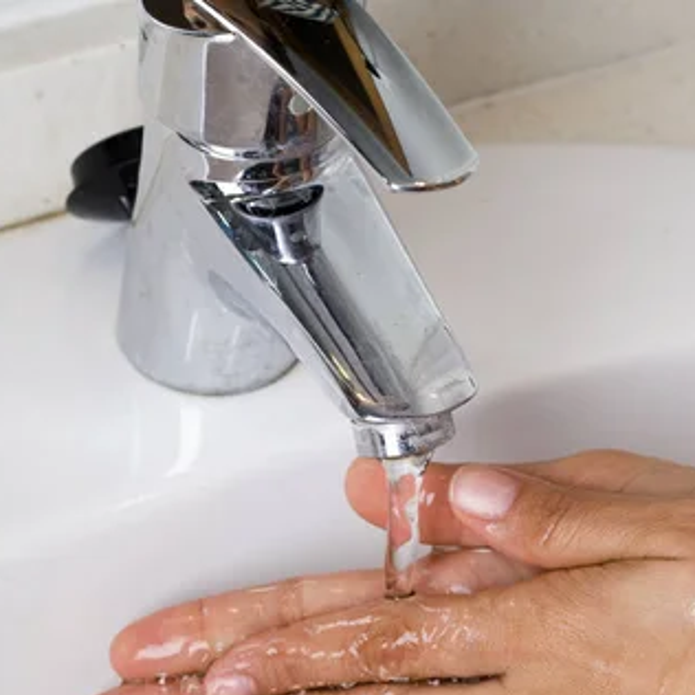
(1) How far does the black object behind faucet lie from the point of view of this shot, in cm?
Solution: 72.6
